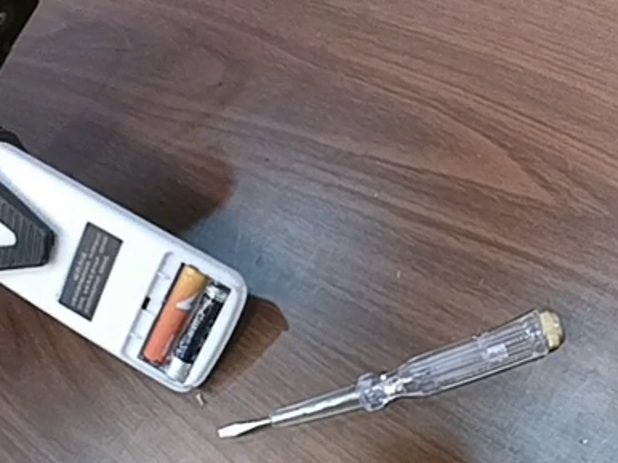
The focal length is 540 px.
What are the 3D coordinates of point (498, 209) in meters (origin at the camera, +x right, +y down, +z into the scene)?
(0.073, -0.009, 0.202)

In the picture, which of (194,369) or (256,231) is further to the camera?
(256,231)

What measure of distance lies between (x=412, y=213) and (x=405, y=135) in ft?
0.124

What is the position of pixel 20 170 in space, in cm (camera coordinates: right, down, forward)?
(-11.4, -2.6, 19.4)

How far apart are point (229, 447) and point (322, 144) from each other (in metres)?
0.136

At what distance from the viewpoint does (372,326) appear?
0.660ft

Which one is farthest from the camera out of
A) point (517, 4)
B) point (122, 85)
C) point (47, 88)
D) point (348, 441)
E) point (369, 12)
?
point (47, 88)

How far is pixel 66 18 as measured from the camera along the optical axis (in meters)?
0.385

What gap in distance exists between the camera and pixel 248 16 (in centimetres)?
29.9

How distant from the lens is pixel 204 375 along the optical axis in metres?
0.208

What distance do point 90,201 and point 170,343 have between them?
0.205 feet

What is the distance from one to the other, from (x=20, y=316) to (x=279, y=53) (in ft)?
0.659

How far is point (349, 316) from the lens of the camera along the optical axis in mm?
206

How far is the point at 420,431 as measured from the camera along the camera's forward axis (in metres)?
0.179

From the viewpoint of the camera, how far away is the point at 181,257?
19.8 cm

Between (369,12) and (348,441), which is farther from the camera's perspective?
(369,12)

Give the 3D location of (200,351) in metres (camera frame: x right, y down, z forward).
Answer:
(-0.042, 0.046, 0.204)

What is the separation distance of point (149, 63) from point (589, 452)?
1.001 ft

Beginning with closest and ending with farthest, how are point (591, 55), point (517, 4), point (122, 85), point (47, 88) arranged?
1. point (591, 55)
2. point (517, 4)
3. point (122, 85)
4. point (47, 88)

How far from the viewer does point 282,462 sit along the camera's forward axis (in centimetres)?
19.1

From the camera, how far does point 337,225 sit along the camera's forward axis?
0.224 meters

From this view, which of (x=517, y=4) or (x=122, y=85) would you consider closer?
(x=517, y=4)

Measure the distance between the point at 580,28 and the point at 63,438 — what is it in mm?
312
